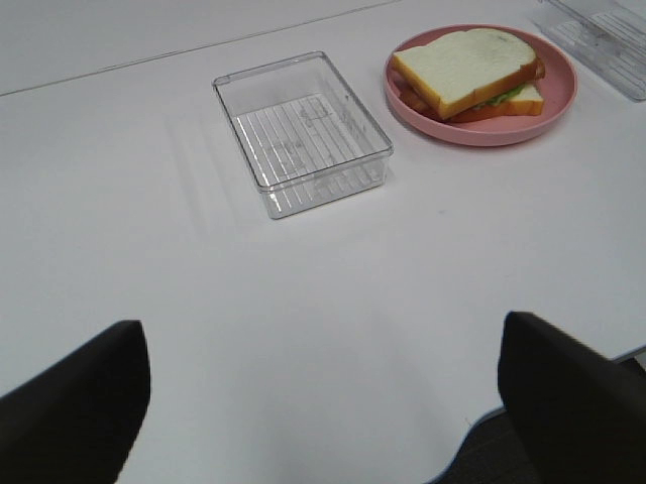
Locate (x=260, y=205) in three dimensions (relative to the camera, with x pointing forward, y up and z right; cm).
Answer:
(49.2, 1.5, -5.9)

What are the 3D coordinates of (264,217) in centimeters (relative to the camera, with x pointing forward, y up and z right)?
(48.1, 0.3, -5.4)

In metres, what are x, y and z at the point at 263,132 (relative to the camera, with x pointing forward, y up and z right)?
(0.564, 0.099, -0.065)

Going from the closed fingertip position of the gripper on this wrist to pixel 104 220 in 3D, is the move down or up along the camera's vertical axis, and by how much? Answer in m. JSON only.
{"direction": "up", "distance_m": 0.031}

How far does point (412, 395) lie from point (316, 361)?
74 millimetres

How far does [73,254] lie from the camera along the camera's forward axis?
46.2 centimetres

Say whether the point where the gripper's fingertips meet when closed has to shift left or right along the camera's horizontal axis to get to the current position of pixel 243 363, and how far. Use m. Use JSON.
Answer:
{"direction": "left", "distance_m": 0.059}

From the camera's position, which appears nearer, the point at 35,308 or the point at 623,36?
the point at 35,308

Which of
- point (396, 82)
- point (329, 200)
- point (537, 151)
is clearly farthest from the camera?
point (396, 82)

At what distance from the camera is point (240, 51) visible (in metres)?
0.678

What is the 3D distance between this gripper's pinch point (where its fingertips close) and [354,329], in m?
0.283

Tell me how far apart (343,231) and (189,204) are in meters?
0.158

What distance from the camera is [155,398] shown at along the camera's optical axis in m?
0.369

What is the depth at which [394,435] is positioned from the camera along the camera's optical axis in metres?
0.343

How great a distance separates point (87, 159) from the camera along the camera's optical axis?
0.549 meters

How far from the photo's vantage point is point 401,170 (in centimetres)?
51.2

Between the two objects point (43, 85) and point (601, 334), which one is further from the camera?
point (43, 85)

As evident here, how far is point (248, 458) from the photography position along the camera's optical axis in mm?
338

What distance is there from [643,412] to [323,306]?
34.3cm

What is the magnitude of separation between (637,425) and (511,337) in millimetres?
41

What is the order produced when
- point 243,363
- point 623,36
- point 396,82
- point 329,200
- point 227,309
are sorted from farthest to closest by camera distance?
point 623,36
point 396,82
point 329,200
point 227,309
point 243,363

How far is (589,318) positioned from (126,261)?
0.393 meters

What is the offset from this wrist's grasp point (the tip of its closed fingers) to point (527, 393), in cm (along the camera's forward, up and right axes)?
(-1.3, -0.5, 4.4)

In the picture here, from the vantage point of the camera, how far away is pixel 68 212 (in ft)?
1.632

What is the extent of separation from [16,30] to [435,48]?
0.617 m

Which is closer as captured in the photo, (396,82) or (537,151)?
(537,151)

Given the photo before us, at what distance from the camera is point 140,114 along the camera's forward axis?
0.597m
